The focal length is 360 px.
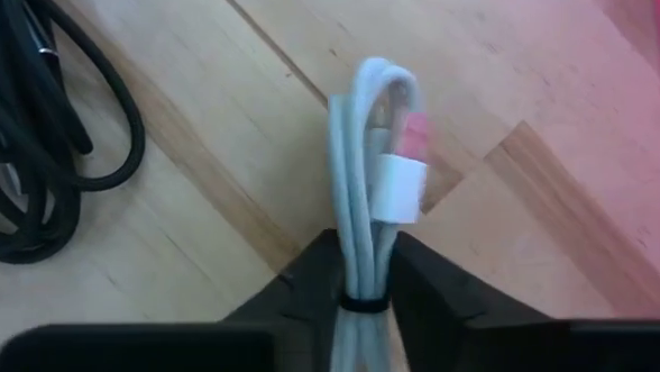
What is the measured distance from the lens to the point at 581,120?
0.113m

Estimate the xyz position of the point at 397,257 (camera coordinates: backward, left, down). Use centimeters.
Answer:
(-8.8, -1.6, 1.7)

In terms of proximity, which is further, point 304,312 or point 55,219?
point 55,219

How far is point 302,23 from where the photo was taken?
0.350 ft

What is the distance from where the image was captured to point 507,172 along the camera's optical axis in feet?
0.366

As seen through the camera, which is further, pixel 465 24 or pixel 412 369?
pixel 465 24

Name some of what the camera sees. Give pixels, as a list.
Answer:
- folded white cable [373, 155]

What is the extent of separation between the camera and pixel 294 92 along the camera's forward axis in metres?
0.107

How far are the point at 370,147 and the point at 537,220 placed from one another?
2.37 inches

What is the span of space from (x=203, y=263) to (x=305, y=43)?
71 mm

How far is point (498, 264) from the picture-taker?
111 millimetres

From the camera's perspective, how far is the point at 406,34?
4.28 inches

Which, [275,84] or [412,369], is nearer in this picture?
[412,369]

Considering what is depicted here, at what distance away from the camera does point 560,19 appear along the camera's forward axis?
0.112 meters

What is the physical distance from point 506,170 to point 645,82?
55 mm

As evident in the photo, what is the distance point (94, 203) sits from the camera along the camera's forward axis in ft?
0.338

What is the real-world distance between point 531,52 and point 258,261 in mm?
105

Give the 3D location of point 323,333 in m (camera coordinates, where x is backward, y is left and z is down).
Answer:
(-0.071, 0.001, 0.029)
